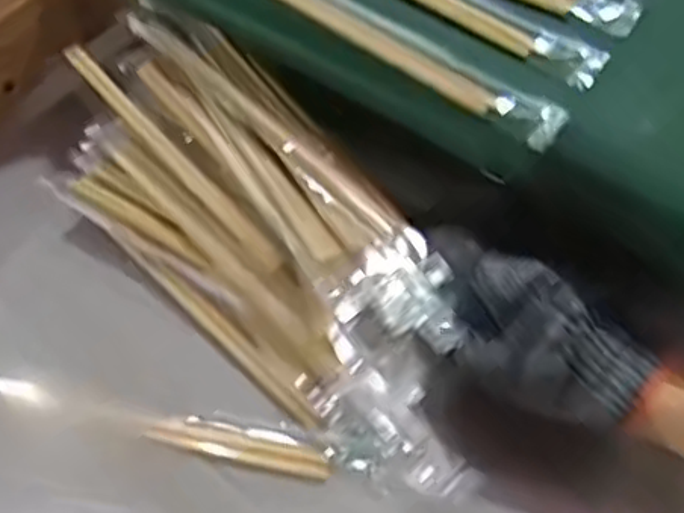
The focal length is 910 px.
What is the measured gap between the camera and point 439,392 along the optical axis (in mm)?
459

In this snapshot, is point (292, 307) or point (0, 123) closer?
point (292, 307)

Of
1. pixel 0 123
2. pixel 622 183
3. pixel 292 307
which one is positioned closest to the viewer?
pixel 622 183

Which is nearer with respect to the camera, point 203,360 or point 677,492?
point 677,492

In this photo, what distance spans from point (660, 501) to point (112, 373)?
0.289m

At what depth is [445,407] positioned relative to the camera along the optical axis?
0.458 metres

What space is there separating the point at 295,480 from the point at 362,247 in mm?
119

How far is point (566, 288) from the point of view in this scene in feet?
1.395

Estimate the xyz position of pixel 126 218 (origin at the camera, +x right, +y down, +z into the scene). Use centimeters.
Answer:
(-12.4, -2.2, 53.2)

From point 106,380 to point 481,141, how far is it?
0.780ft

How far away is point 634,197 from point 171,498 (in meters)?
0.267

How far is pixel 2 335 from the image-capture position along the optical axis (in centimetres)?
51.8

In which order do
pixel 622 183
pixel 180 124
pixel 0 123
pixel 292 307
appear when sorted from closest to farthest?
pixel 622 183 → pixel 292 307 → pixel 180 124 → pixel 0 123

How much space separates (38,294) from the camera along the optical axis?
53.2 centimetres

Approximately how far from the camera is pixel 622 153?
1.376ft

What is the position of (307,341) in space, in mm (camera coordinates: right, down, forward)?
(-17, 43, 469)

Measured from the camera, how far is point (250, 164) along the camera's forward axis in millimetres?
495

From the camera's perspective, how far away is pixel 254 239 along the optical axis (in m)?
0.488

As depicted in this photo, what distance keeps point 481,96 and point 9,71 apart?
327 mm

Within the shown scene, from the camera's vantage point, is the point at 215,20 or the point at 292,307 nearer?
the point at 292,307

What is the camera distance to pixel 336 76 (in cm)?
49.1

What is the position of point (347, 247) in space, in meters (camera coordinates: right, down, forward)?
(0.003, -0.005, 0.458)

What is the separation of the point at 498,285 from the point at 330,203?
97 millimetres
